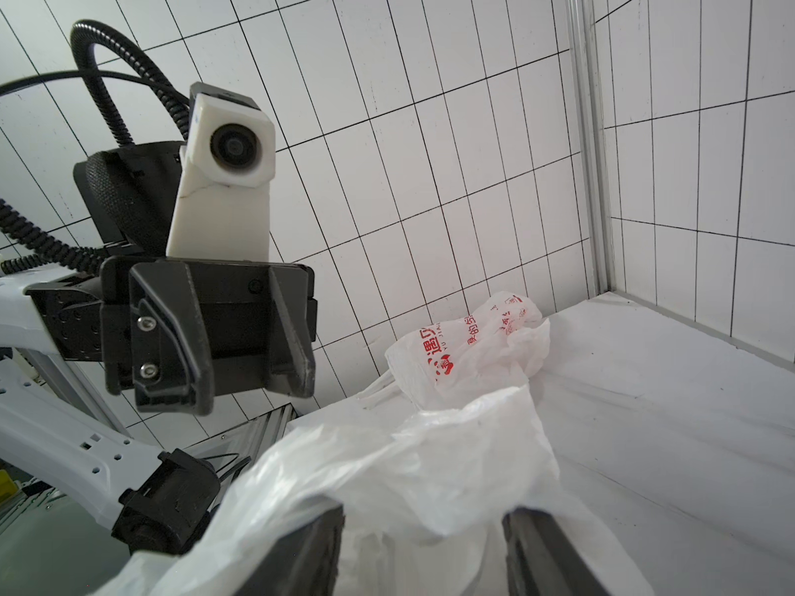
Estimate the left/right move needed to align the gripper with the thin white plastic bag seen at 459,358.
(A) left: 5.6 cm
(B) right: 5.6 cm
B

After going 70 cm forward, am I still short of the thin white plastic bag seen at 459,358?
(A) Yes
(B) No
B

